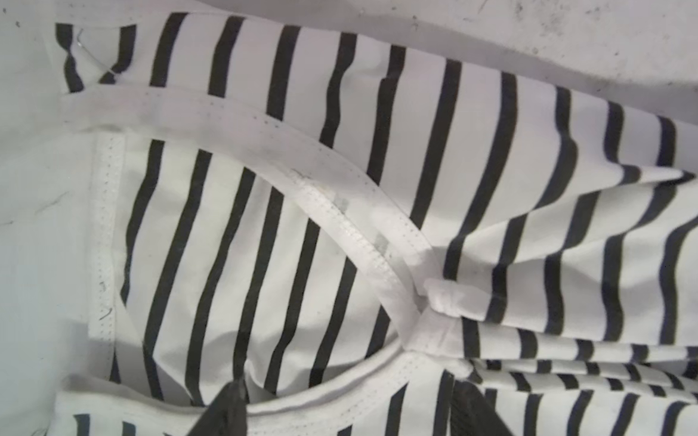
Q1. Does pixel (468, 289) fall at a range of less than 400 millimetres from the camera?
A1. Yes

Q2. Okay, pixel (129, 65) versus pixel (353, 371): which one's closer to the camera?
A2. Pixel (129, 65)

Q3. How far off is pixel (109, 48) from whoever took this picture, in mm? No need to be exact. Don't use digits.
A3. One hundred thirty-eight millimetres

